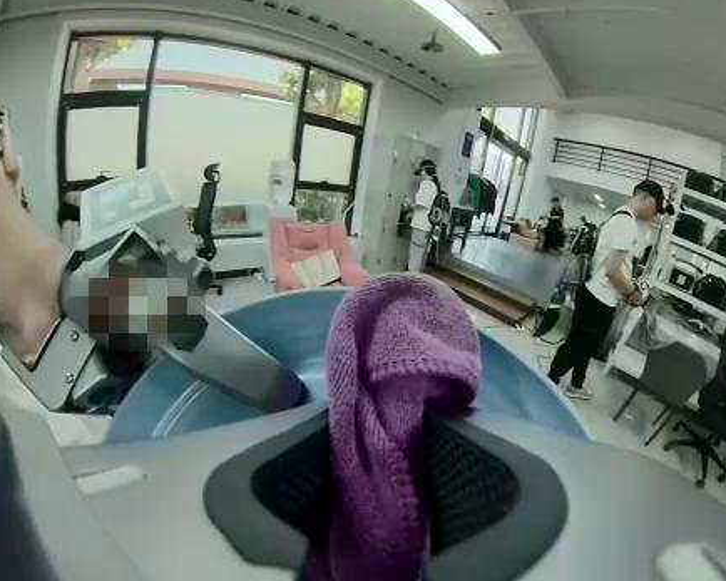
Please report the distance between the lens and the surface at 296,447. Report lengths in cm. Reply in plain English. 7 cm, roughly.
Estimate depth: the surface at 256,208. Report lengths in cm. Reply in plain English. 297 cm.
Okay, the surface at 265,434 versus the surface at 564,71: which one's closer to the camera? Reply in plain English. The surface at 265,434, it seems.
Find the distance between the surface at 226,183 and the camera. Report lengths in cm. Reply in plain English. I'd estimate 263 cm.
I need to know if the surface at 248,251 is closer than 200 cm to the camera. No.
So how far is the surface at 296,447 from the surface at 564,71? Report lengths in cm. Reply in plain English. My estimate is 351 cm.
